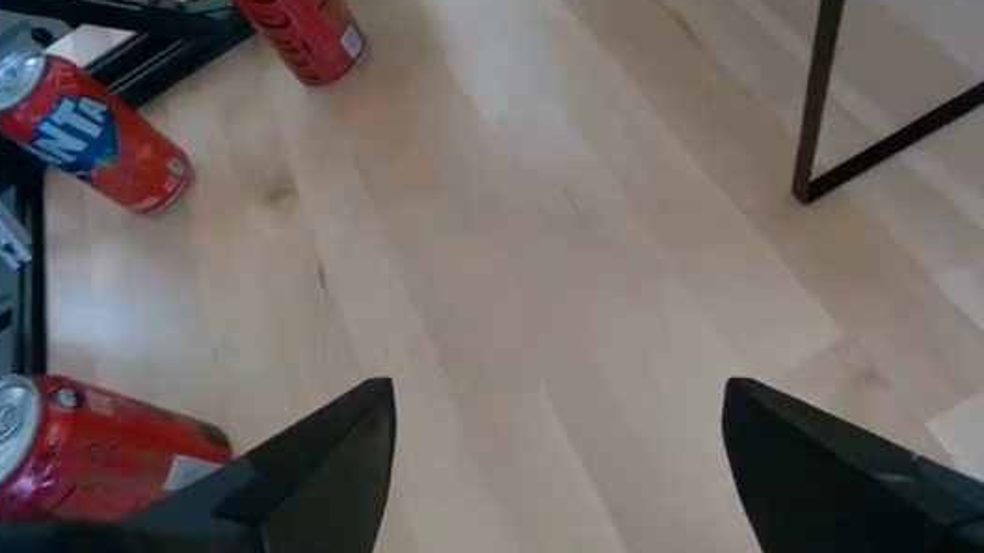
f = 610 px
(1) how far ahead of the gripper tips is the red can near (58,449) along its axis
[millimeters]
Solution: 127
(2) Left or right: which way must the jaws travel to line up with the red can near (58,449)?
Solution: left
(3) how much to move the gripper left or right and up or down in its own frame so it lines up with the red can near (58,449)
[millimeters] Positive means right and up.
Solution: -206, -93
